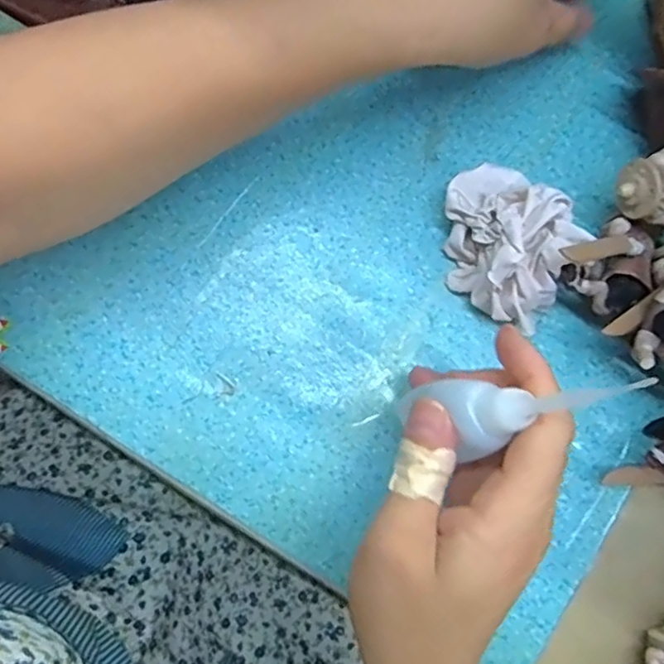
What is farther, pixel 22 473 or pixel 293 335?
pixel 22 473

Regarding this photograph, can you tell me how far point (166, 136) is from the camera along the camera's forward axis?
0.762 feet

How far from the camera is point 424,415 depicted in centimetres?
22.5

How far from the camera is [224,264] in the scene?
307 millimetres

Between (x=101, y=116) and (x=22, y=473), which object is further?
(x=22, y=473)

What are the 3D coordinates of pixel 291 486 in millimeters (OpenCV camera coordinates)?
(-20, 76, 291)

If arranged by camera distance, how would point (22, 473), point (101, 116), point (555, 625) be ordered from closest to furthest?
1. point (101, 116)
2. point (555, 625)
3. point (22, 473)

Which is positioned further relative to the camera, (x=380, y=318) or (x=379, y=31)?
(x=380, y=318)

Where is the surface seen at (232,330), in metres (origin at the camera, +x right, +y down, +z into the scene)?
(-0.051, -0.001, 0.302)

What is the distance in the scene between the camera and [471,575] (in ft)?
0.632

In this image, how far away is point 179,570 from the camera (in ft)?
1.318

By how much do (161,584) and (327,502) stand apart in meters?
0.165

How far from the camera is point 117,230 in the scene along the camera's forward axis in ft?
1.011

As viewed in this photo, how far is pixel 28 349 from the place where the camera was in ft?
0.976

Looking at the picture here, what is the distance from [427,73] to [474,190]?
0.085 metres

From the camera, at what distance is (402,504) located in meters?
0.213

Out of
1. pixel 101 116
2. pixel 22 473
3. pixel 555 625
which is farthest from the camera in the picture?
pixel 22 473

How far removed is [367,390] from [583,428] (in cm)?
11.2

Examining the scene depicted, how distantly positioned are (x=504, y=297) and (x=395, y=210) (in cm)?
7.5

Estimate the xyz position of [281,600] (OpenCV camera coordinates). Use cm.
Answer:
(-3.8, 20.6, 45.2)

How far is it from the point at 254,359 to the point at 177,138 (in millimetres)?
113

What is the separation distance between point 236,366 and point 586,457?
0.598 feet

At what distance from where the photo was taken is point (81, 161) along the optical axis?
0.725ft
